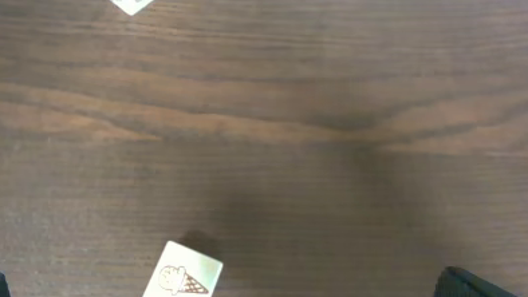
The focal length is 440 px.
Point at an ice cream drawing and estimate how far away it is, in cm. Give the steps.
Pixel: (176, 281)
Edges: (158, 280), (197, 280)
Size in the image = 197 − 158 = 39 px
True size ≈ 1.8 cm
Distance = focal length × true size ÷ size in the image = 440 × 1.8 ÷ 39 = 20.3 cm
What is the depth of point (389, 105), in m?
0.299
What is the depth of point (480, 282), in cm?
8.1
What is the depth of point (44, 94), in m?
0.276
